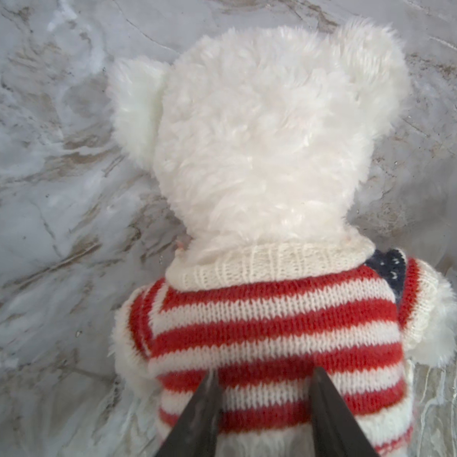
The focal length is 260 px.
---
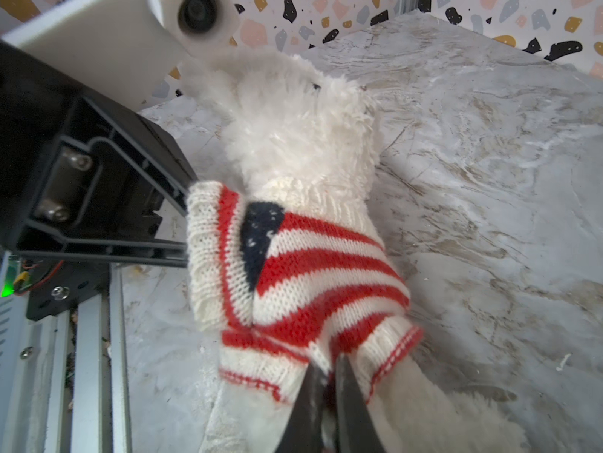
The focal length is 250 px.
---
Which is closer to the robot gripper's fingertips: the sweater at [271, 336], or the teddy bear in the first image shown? sweater
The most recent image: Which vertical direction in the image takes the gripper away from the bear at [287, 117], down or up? down
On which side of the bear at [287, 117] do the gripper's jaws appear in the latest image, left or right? right
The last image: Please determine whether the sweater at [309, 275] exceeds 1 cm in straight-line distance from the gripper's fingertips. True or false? true
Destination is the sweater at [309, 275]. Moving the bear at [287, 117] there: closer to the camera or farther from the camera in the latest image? closer
